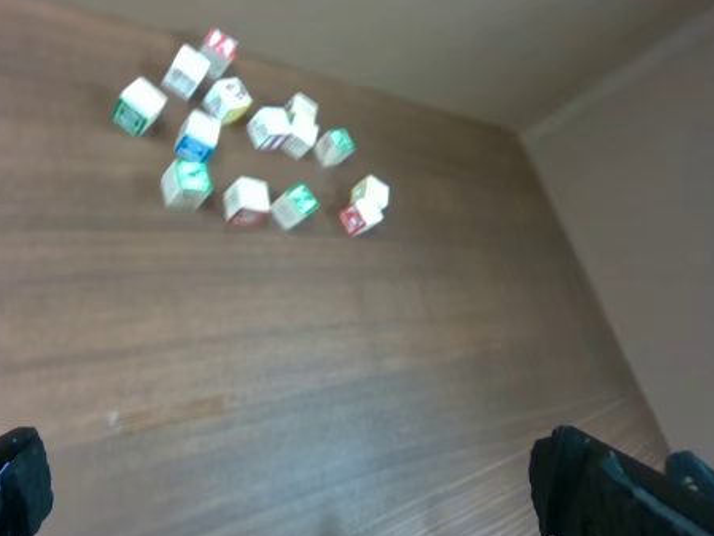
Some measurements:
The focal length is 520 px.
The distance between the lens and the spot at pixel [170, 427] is 0.35 m.
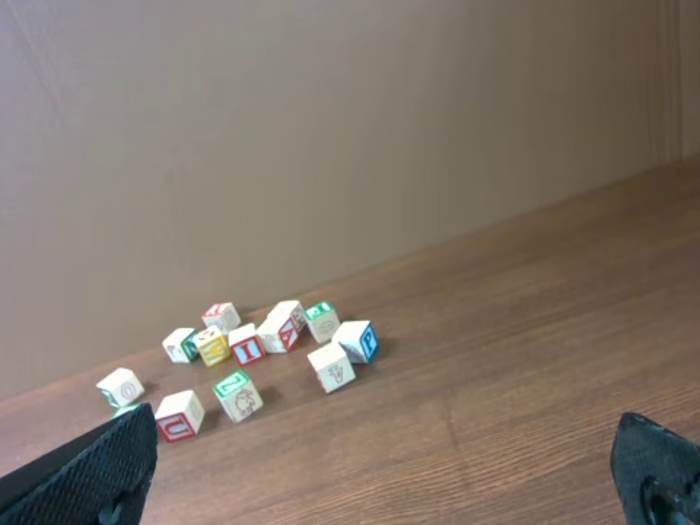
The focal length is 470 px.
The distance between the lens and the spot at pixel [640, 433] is 0.08 m.
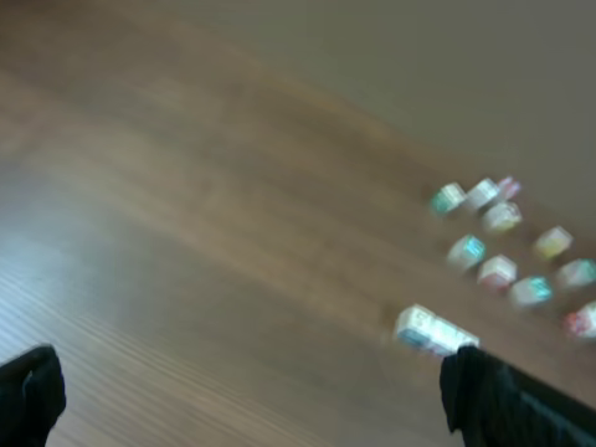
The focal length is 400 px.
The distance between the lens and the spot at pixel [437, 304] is 0.55 m.
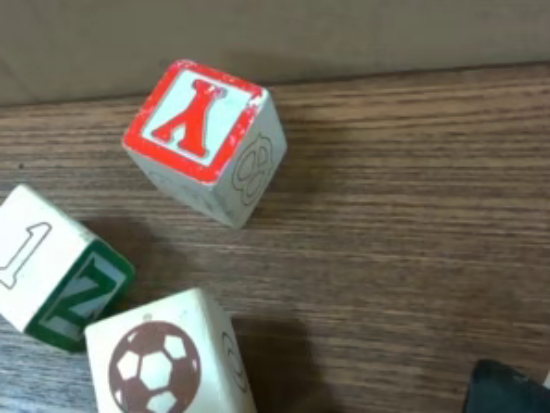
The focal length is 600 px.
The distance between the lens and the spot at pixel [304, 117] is 0.18 m.
